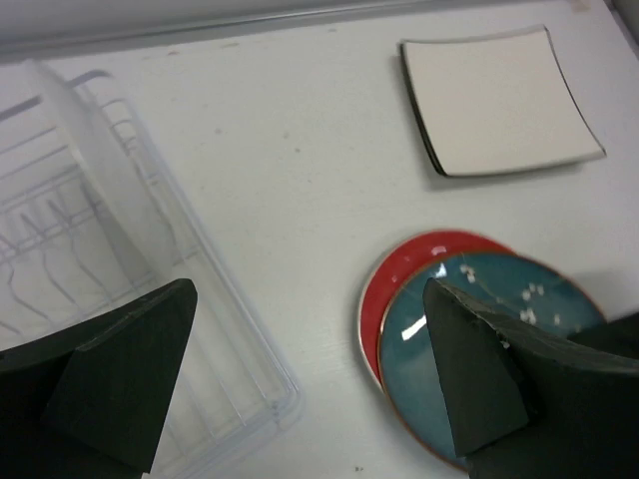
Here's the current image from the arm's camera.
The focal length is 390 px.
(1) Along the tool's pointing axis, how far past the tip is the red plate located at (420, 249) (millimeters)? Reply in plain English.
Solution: The approach-axis offset between the TCP and the red plate located at (420, 249) is 184 millimeters.
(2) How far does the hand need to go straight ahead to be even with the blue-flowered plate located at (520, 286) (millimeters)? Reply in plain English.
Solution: To be level with the blue-flowered plate located at (520, 286), the gripper must still advance 143 millimeters.
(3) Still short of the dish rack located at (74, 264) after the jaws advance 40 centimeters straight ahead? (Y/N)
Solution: N
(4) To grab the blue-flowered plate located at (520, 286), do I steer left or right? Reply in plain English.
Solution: The side of the gripper that the blue-flowered plate located at (520, 286) is on is the right.
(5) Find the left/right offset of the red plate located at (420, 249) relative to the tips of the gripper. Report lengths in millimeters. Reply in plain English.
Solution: With respect to the gripper tips, the lateral displacement of the red plate located at (420, 249) is 114 millimeters to the right.
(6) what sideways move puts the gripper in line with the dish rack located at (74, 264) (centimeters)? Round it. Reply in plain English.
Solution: The arm's lateral step to align the jaws with the dish rack located at (74, 264) is 28 centimeters to the left.
